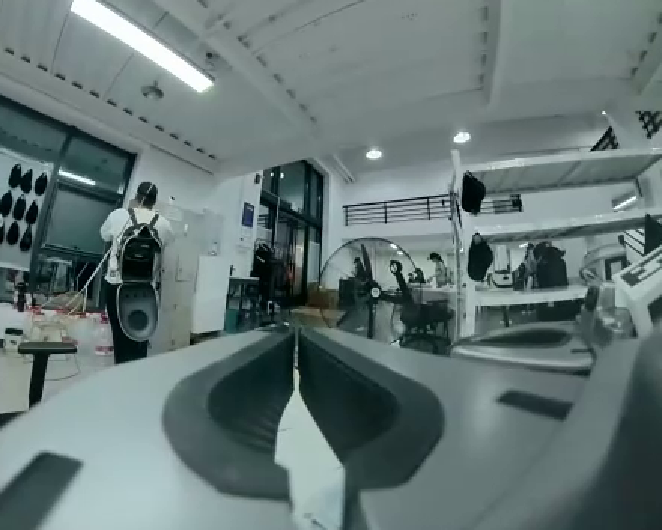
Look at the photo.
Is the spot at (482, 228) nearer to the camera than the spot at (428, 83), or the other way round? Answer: The spot at (482, 228).
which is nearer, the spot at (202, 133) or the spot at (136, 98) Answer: The spot at (136, 98).
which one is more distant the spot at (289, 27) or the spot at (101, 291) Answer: The spot at (101, 291).
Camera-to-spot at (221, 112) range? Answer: 6.5 ft.
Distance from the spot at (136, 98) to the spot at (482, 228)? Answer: 11.3 ft.
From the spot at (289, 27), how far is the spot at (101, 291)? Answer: 11.2 ft.
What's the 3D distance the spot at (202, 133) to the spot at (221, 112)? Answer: 1.9 ft.
